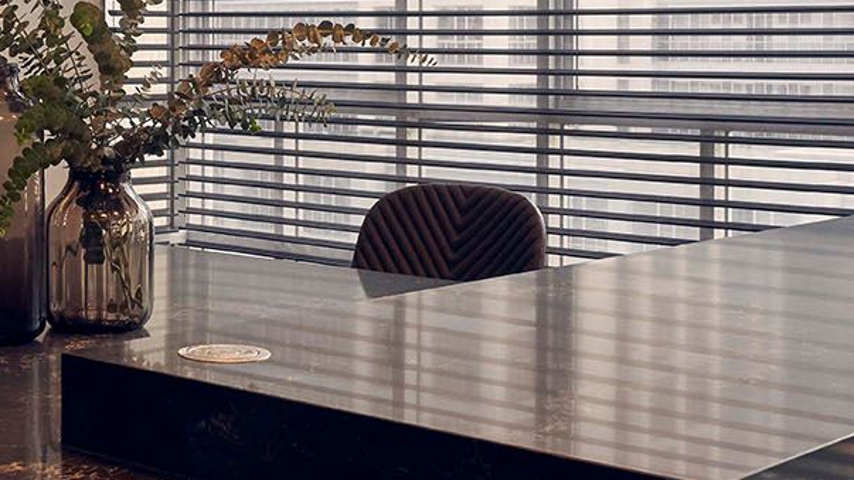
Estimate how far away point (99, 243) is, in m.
2.012
